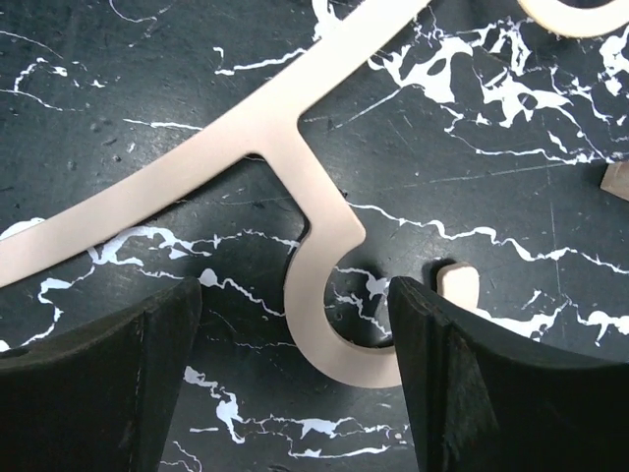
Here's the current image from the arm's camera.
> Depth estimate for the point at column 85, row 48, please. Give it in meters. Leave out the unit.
0.141
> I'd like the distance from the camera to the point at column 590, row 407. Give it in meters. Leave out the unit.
0.050
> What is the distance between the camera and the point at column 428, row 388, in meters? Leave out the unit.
0.107
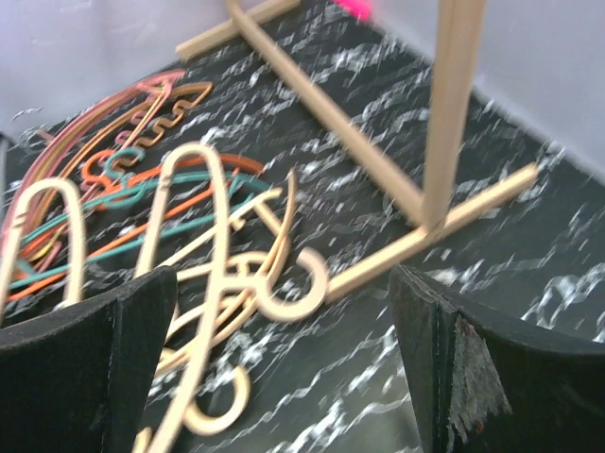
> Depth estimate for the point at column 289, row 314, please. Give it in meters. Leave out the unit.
0.374
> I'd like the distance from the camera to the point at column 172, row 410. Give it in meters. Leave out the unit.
0.347
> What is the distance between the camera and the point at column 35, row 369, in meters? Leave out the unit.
0.069
